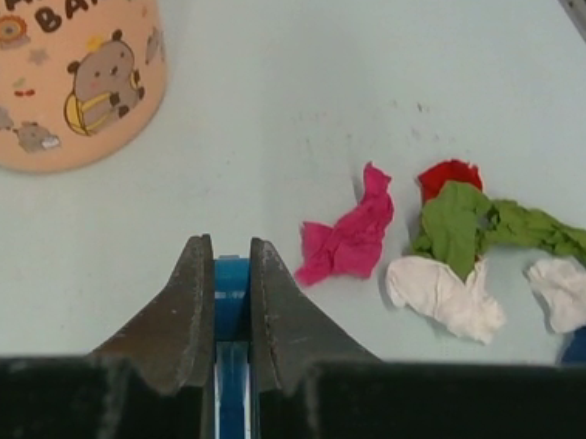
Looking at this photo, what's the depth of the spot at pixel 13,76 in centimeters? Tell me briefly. Somewhere near 40.3 cm.
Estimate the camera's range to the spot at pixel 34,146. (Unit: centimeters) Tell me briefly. That's 46.7 cm.
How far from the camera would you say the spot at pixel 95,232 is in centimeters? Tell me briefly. The camera is 47.5 cm from the spot at pixel 95,232.
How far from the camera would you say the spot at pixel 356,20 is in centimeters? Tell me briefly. It's about 61.2 cm away.
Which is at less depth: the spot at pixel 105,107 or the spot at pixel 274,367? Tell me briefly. Looks like the spot at pixel 274,367.
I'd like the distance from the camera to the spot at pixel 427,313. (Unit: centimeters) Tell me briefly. Approximately 42.0 cm.
